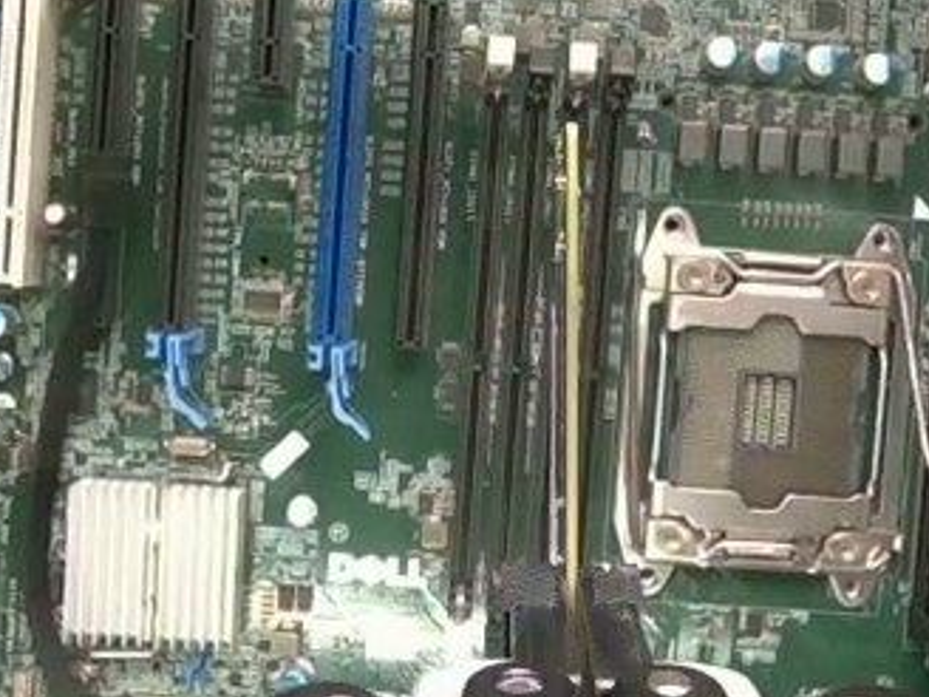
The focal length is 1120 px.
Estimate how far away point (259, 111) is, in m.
0.293
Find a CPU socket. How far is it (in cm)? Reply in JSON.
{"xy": [763, 415], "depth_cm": 29.6}
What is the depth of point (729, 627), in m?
0.300
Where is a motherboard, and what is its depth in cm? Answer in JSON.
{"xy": [485, 216], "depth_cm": 29.3}
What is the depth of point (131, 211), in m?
0.292
